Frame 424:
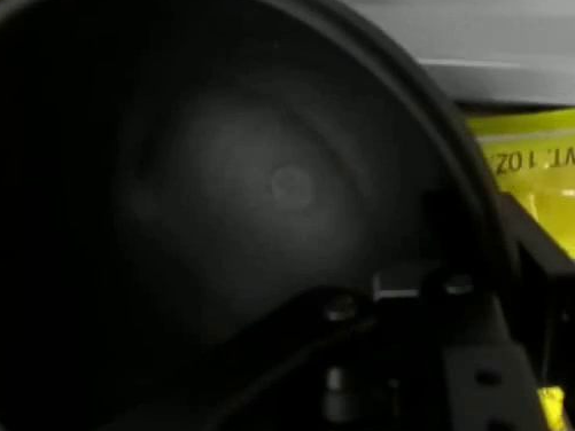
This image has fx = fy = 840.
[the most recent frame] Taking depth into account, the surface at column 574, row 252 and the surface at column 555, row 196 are 14 mm apart.
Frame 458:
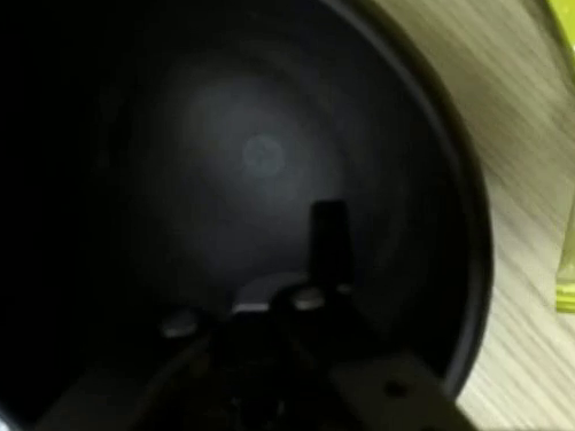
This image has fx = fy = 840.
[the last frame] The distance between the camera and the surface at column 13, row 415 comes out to 187 mm.
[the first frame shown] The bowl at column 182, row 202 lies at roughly 202 mm from the camera.
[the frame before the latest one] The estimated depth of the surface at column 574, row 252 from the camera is 191 mm.
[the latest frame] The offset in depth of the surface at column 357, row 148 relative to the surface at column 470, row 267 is 49 mm.
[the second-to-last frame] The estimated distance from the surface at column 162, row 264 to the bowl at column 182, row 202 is 16 mm.
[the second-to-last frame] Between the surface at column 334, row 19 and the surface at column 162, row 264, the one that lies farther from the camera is the surface at column 162, row 264.
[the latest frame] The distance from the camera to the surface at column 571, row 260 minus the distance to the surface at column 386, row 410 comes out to 84 mm.
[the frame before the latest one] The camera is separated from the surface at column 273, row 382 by 109 mm.
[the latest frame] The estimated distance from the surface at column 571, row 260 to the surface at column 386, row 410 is 98 mm.
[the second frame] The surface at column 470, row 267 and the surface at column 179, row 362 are 56 mm apart.
